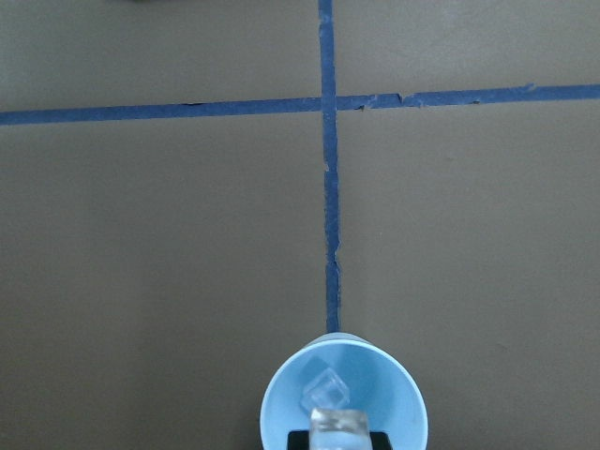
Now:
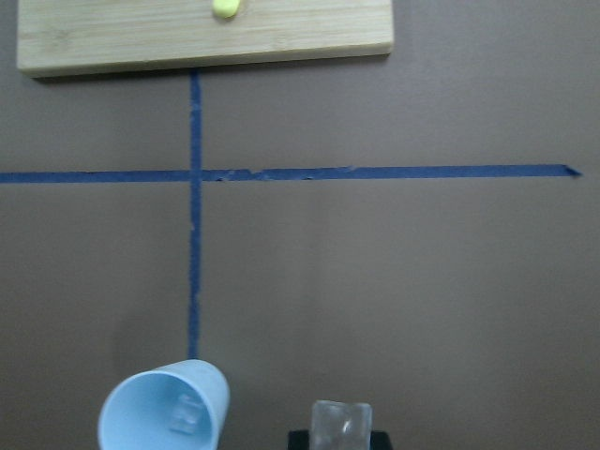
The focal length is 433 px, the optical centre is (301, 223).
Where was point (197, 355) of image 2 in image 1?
[339, 328]
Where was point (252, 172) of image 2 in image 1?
[402, 97]
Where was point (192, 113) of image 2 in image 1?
[322, 27]
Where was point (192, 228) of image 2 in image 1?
[327, 169]
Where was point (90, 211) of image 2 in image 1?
[197, 151]
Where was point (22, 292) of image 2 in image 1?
[116, 252]
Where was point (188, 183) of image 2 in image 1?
[320, 113]
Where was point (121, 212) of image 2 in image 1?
[236, 151]
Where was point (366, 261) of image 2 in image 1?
[556, 205]
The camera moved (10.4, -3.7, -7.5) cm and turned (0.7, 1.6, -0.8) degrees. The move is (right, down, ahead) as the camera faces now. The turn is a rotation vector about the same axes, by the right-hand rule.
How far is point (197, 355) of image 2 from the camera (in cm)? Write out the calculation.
In image 1: (339, 328)
Lens distortion: small
Corrected for the turn = (339, 328) rotated by (-0.7, -1.6, 0.8) degrees = (325, 334)
Parallax in x = 325 - 197 = 128 px
Pixels from centre = 325 - 301 = 24 px
Depth = (focal length * move right - pixels from centre * move ahead) / parallax = (433 * 10.4 - 24 * (-7.5)) / 128 = (4503.2 - (-180)) / 128 = 4683.2 / 128 = 36.6 cm
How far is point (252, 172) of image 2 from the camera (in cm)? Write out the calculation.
In image 1: (402, 97)
Lens distortion: small
Corrected for the turn = (402, 97) rotated by (-0.7, -1.6, 0.8) degrees = (391, 105)
Parallax in x = 391 - 252 = 139 px
Pixels from centre = 391 - 301 = 90 px
Depth = (focal length * move right - pixels from centre * move ahead) / parallax = (433 * 10.4 - 90 * (-7.5)) / 139 = (4503.2 - (-675)) / 139 = 5178.2 / 139 = 37.3 cm
